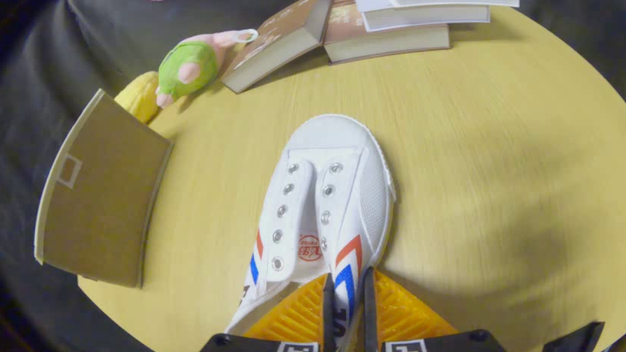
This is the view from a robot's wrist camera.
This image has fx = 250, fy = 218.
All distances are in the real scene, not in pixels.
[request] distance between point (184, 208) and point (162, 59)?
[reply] 0.853 m
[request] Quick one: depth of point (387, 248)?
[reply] 0.172 m
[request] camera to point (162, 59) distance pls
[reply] 0.741 m
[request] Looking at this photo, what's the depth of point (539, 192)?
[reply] 0.131 m
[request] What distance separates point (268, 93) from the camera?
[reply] 0.327 m
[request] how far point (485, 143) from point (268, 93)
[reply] 0.279 m
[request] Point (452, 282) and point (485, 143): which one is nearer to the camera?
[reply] point (452, 282)
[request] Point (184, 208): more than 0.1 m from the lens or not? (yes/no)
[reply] yes
